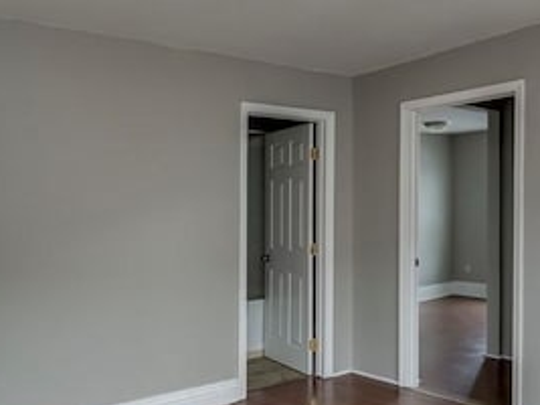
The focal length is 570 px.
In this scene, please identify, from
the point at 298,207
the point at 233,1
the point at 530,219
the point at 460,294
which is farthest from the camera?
the point at 460,294

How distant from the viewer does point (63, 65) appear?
11.2 feet

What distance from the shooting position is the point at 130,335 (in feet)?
11.9

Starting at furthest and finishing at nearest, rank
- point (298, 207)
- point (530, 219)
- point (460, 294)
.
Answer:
point (460, 294), point (298, 207), point (530, 219)

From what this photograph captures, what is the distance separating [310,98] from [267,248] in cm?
141

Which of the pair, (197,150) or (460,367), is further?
(460,367)

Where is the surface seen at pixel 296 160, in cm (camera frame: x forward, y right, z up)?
(483, 22, 34)

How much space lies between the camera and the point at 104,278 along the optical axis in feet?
11.6

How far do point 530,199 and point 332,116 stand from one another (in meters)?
1.69

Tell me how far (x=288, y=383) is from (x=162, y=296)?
1361 mm

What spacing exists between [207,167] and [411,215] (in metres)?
1.61

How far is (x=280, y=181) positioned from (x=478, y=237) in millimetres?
5262

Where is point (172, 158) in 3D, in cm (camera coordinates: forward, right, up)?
(382, -65, 28)

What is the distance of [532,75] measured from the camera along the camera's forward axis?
143 inches

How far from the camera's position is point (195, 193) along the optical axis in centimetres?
392

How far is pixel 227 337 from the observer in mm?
4053

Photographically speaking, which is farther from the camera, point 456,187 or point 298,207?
point 456,187

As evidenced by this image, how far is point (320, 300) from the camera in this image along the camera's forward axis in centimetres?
460

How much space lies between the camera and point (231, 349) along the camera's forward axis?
4.07 metres

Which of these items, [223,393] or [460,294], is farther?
[460,294]

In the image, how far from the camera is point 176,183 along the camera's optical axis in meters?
3.84

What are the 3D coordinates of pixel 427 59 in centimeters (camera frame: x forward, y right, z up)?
(423, 115, 103)

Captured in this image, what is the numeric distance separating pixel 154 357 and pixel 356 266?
186cm
